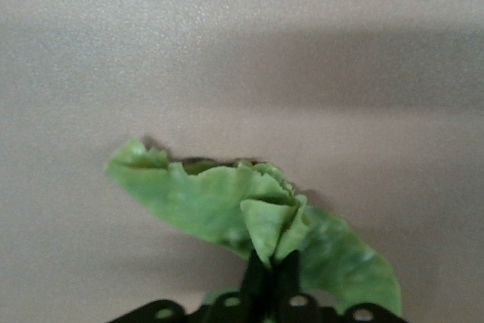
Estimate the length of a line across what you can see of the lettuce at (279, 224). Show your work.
True size: about 12.1 cm
Endpoints: (124, 144), (398, 286)
Size in the image = sqrt((398 - 124)^2 + (286 - 144)^2) = 309 px
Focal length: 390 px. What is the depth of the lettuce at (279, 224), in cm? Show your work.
Distance = focal length * true size / size in the image = 390 * 12.1 / 309 = 15.3 cm
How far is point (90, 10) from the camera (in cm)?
13.7
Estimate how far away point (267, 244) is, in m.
0.142
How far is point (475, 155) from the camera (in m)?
0.149
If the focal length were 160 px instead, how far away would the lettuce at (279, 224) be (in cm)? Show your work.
Distance = focal length * true size / size in the image = 160 * 12.1 / 309 = 6.3 cm
